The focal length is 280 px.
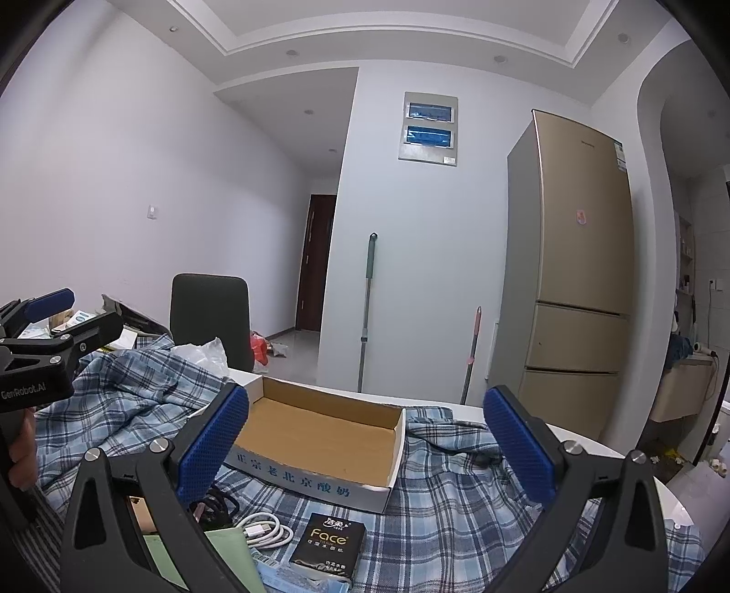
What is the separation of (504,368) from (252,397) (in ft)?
3.709

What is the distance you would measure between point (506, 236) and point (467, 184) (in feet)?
1.180

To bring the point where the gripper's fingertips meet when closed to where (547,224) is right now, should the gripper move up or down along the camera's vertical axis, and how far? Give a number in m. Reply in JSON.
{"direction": "up", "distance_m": 0.337}

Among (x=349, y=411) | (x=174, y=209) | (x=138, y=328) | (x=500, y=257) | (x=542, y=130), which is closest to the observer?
(x=349, y=411)

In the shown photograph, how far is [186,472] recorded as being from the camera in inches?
2.38

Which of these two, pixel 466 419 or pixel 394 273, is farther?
pixel 394 273

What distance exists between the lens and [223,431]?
8.7 cm

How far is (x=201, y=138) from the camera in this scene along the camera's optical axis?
5.608 ft

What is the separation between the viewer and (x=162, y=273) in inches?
65.52

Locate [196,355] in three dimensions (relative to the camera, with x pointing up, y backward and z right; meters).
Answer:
(-0.096, -0.460, -0.317)

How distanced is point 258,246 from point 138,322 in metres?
2.666

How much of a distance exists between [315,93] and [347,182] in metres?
1.149

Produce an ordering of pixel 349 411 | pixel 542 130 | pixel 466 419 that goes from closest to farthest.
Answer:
pixel 349 411 < pixel 466 419 < pixel 542 130

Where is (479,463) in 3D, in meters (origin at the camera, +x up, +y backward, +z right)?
(-0.218, -0.317, 0.159)

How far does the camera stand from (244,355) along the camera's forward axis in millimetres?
1215

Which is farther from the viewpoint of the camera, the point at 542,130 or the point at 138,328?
the point at 542,130

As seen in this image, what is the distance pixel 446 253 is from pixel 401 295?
33.1 cm

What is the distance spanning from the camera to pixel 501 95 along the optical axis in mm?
1272

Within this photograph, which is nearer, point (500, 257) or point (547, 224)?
point (547, 224)

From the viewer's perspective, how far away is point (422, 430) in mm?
382

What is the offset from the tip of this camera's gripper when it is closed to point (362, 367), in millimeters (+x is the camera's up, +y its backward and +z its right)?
(-304, -1370, -5)

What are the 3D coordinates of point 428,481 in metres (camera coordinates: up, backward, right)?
(-0.211, -0.282, 0.077)

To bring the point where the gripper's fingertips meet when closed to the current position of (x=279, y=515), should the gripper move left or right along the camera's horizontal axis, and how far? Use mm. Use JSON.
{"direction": "left", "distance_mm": 81}

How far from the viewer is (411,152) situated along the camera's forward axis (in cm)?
140.2

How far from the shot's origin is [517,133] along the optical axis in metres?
1.281

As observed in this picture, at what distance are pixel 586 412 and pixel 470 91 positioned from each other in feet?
6.245

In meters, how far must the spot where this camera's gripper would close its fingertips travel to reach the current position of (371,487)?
0.163
